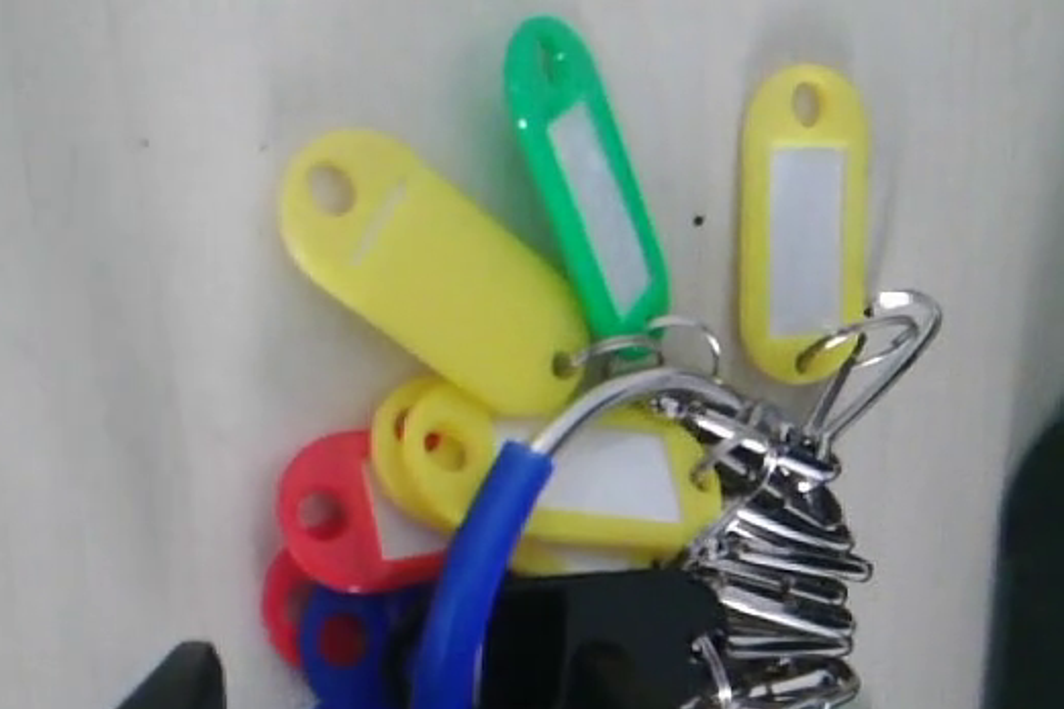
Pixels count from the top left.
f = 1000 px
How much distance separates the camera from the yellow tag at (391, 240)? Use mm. 125
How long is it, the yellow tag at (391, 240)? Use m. 0.047
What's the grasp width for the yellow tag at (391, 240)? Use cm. 2.0
